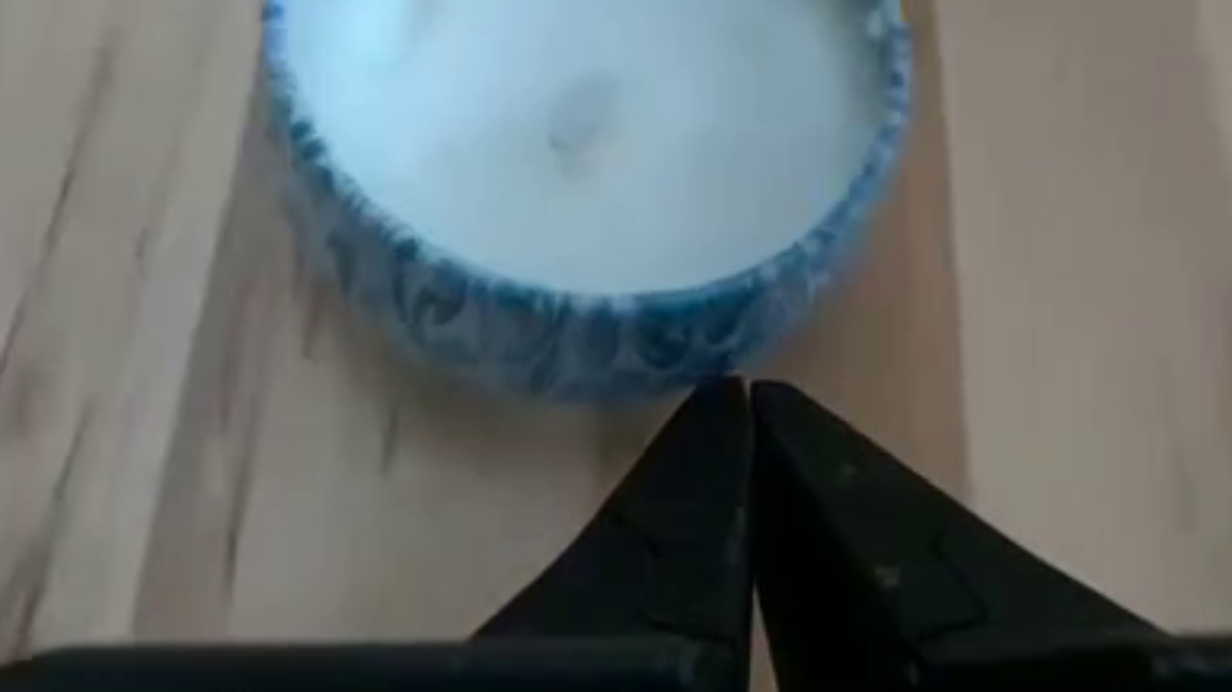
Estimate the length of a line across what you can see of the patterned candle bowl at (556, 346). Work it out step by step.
True span ≈ 6.3 cm
Edge pixels: (269, 86), (911, 86)
Apparent span = 911 - 269 = 642 px
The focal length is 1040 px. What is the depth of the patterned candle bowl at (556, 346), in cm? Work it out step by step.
Distance from the camera = focal length · true span / apparent span = 1040 · 6.3 / 642 = 10.2 cm
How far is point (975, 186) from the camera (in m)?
0.145
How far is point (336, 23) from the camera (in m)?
0.104
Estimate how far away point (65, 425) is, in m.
0.111
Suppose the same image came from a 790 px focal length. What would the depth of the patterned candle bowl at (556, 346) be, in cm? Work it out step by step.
Distance from the camera = focal length · true span / apparent span = 790 · 6.3 / 642 = 7.8 cm
